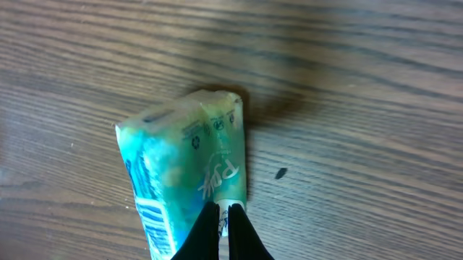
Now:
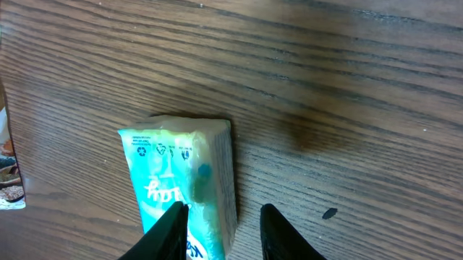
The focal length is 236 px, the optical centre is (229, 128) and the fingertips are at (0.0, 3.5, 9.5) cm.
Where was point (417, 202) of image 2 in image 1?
[353, 154]
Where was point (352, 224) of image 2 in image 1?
[302, 181]
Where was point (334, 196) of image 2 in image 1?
[283, 156]
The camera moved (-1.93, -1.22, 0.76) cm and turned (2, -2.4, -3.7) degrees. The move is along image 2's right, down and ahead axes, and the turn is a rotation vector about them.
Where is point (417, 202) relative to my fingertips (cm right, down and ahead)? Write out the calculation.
Match in image 1: (353, 154)
Lens distortion: small
Corrected for the turn = (353, 154) rotated by (-2, 2.4, 3.7) degrees = (364, 172)
Parallax in x = 364 − 417 = -53 px
Pixels from centre = 364 − 229 = 135 px
Depth = (focal length × move right − pixels from centre × move ahead) ÷ parallax = (236 × (-1.93) − 135 × 0.76) ÷ (-53) = (-455.48 − 102.6) ÷ (-53) = -558.08 ÷ (-53) = 10.5 cm
Right of the camera = (x − centre x) × depth ÷ focal length = (417 − 229) × 10.5 ÷ 236 = 8.4 cm
Down from the camera = (y − centre y) × depth ÷ focal length = (202 − 128) × 10.5 ÷ 236 = 3.3 cm
Offset = (right, down, depth) − fingertips = (8.4, 3.3, 10.5) − (0.0, 3.5, 9.5) = (8.4, -0.2, 1.0) cm
Between the fingers? no
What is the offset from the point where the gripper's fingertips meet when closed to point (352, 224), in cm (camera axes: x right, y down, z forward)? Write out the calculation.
Match in image 1: (302, 181)
Lens distortion: small
Corrected for the turn = (302, 181) rotated by (-2, 2.4, 3.7) degrees = (310, 196)
Parallax in x = 310 − 352 = -42 px
Pixels from centre = 310 − 229 = 81 px
Depth = (focal length × move right − pixels from centre × move ahead) ÷ parallax = (236 × (-1.93) − 81 × 0.76) ÷ (-42) = (-455.48 − 61.56) ÷ (-42) = -517.04 ÷ (-42) = 12.3 cm
Right of the camera = (x − centre x) × depth ÷ focal length = (352 − 229) × 12.3 ÷ 236 = 6.4 cm
Down from the camera = (y − centre y) × depth ÷ focal length = (224 − 128) × 12.3 ÷ 236 = 5.0 cm
Offset = (right, down, depth) − fingertips = (6.4, 5.0, 12.3) − (0.0, 3.5, 9.5) = (6.4, 1.5, 2.8) cm
Between the fingers? no
